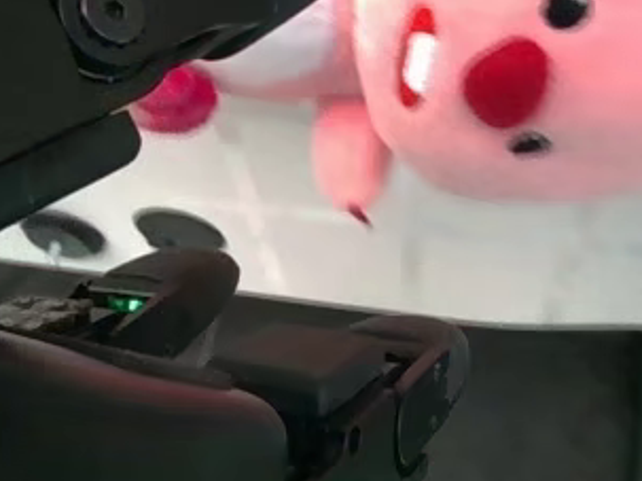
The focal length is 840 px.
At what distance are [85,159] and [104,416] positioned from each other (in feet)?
0.111

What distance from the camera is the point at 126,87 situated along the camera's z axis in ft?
0.289

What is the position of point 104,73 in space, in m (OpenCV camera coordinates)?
(-0.022, -0.017, 0.086)

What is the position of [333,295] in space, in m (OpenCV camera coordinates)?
(0.008, 0.036, 0.549)

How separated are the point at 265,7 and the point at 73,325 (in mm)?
56

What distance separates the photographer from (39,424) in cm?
6.5

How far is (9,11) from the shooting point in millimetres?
78

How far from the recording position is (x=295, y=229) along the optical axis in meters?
0.479

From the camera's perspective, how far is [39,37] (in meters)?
0.080

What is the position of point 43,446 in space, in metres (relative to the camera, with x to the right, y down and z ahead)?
(-0.022, 0.016, 0.065)

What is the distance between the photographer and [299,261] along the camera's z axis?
0.512 meters

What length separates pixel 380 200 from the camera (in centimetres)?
43.5

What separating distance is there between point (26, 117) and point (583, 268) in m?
0.427

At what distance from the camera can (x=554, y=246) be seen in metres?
0.452

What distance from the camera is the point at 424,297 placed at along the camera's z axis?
20.97 inches
